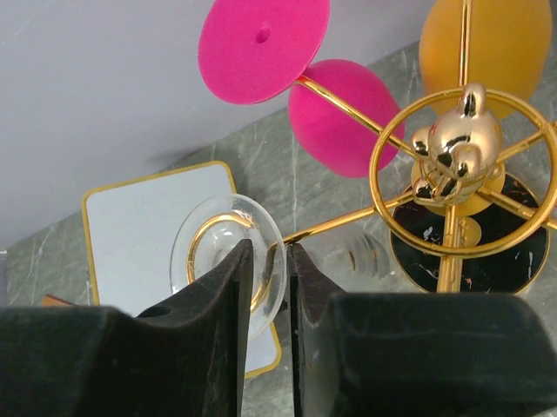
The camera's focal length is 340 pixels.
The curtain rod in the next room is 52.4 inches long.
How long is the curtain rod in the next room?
The curtain rod in the next room is 52.4 inches long.
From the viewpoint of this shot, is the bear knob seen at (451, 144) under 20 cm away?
Yes
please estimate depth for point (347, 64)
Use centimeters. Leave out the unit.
23.0
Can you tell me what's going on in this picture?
A dark gripper is reaching toward a clear cup on a gold rack topped with a shiny bear figure, with pink and yellow cups also on the rack.
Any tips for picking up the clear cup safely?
Grip it gently and keep it steady
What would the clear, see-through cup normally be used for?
Holding drinks
